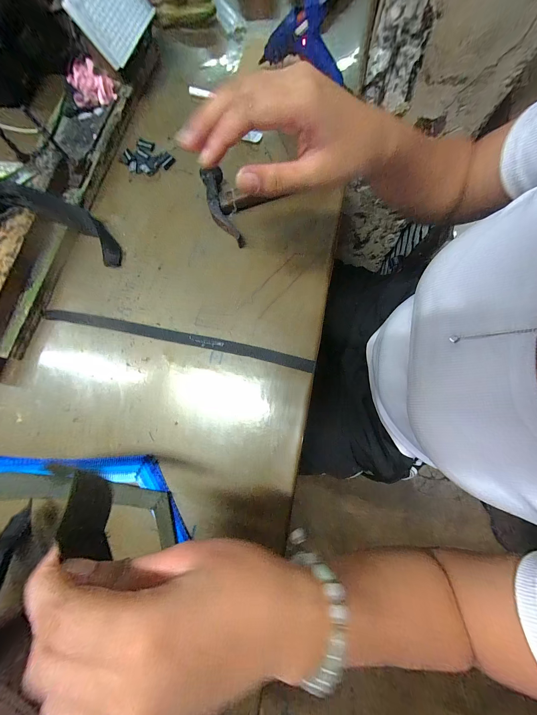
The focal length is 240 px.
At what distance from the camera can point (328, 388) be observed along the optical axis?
42.4 centimetres

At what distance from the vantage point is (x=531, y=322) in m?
0.161

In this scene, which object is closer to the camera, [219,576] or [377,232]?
[219,576]

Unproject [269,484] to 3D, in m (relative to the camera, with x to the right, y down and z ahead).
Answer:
(0.001, 0.150, 0.284)

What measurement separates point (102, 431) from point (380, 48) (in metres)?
0.710

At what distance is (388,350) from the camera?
14.07 inches

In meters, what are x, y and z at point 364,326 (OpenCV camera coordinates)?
(0.177, -0.057, 0.446)

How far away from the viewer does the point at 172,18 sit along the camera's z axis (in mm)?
426

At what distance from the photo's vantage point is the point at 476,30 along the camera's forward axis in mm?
302

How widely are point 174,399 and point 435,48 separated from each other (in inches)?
22.77

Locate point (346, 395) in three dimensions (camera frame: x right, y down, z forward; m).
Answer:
(0.133, 0.064, 0.408)

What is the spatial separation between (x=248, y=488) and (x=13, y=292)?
39.2cm

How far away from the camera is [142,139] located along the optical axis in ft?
1.271

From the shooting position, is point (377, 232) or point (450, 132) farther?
point (377, 232)

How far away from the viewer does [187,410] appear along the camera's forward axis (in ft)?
1.002

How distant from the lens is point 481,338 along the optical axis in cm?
18.5

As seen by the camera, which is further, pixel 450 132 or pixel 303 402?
pixel 450 132

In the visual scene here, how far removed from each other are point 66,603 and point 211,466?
0.190 m

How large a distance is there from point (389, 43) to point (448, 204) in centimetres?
31.9

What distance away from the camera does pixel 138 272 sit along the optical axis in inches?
13.54

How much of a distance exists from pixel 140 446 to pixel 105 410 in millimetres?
67

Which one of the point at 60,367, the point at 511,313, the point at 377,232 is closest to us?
the point at 511,313

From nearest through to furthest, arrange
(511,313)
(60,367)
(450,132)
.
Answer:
(511,313) → (60,367) → (450,132)
